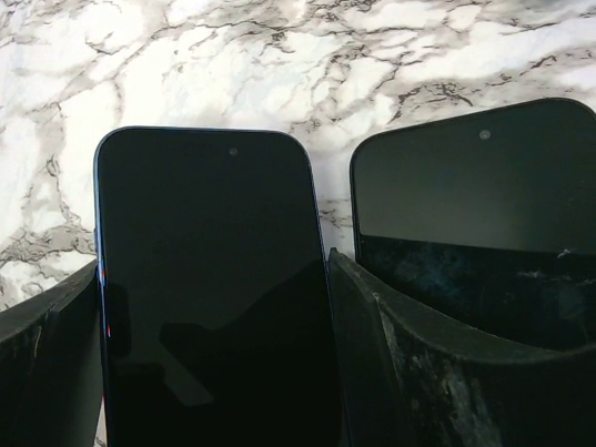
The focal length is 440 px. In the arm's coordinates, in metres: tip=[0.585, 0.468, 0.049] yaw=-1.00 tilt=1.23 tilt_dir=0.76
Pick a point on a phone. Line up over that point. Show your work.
Phone: at (208, 227)
Going straight down, the gripper lands at: (226, 265)
Offset right in the image ≈ 0.006 m, after correcting for the viewing angle (in raw pixels, the point is left of the landing spot)
Offset up in the image ≈ 0.007 m
Image right, in the arm's axes = (cos(yaw), sin(yaw)) = (cos(-1.00), sin(-1.00)) = (0.540, -0.841)
Image up, in the arm's axes = (-sin(yaw), cos(yaw)) = (0.841, 0.540)
Move = offset right × image right + offset up × image up = 0.006 × (0.540, -0.841) + 0.007 × (0.841, 0.540) = (0.009, -0.001) m
Goal = tip + move = (0.585, 0.468) + (0.009, -0.001) = (0.594, 0.467) m
Distance to move = √(0.009² + (-0.001)²) = 0.009 m
Already lined up (within 0.02 m)? 0.009 < 0.02, so yes
